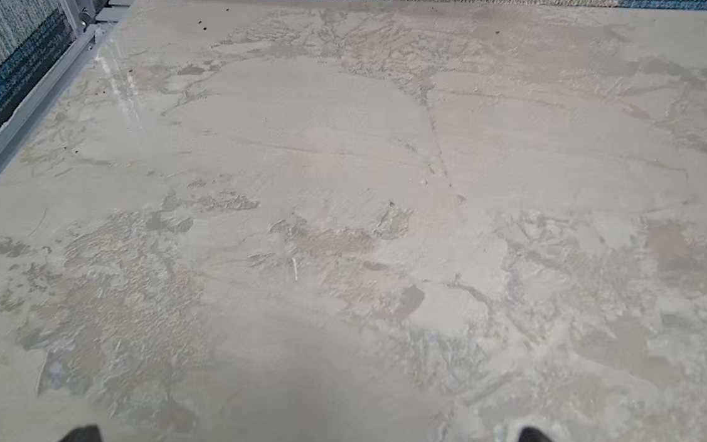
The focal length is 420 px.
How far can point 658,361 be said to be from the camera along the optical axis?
19.2 centimetres

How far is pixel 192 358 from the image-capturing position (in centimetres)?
17.5

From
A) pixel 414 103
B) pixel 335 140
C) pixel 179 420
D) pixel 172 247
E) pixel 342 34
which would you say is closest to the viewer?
pixel 179 420

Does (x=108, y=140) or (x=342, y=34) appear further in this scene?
(x=342, y=34)

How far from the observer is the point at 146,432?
6.18 inches

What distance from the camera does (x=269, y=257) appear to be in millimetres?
208

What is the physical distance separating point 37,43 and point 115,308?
31.4cm

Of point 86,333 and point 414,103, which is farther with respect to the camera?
point 414,103

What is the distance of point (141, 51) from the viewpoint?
312mm

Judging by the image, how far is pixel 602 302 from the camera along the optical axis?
0.207 meters

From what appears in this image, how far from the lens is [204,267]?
20.2 centimetres

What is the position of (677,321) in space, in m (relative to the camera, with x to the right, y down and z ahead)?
(0.139, 0.040, 0.204)

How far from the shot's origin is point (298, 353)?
0.592 feet

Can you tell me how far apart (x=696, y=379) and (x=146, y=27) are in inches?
15.88

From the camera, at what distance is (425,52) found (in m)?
0.326

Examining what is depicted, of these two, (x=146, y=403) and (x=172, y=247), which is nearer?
(x=146, y=403)

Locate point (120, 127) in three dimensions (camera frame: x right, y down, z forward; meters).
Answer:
(-0.153, -0.057, 0.258)

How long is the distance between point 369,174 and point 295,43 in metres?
0.143

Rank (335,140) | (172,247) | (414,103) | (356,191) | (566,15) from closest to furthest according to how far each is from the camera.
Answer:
(172,247), (356,191), (335,140), (414,103), (566,15)

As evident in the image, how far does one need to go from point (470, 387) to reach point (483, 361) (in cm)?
1.3

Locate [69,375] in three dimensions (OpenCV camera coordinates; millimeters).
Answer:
(-120, 61, 166)

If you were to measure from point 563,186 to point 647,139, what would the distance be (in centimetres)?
7.1

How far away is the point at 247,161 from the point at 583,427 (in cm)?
19.8
